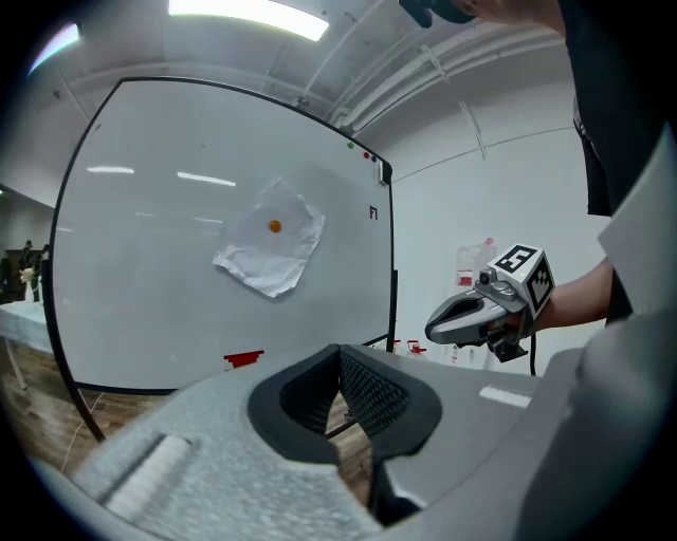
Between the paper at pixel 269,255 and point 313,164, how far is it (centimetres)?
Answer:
approx 34.7 centimetres
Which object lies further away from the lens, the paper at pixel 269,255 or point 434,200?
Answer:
Point 434,200 is further away.
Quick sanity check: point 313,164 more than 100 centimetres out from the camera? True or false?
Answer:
False.
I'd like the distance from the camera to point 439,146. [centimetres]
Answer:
Estimated at 118.6 centimetres.
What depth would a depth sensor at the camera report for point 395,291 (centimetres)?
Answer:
76.1 centimetres.
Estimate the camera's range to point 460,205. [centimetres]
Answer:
Around 107.5 centimetres.
